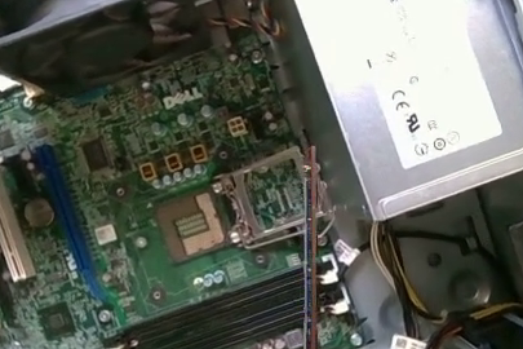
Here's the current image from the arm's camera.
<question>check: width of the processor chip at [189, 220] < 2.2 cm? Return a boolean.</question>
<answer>false</answer>
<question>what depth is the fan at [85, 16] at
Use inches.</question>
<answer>approx. 8.1 in</answer>
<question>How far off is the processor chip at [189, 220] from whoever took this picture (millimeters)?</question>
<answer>approx. 348 mm</answer>
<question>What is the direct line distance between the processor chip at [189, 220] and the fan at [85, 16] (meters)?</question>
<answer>approx. 0.166 m</answer>
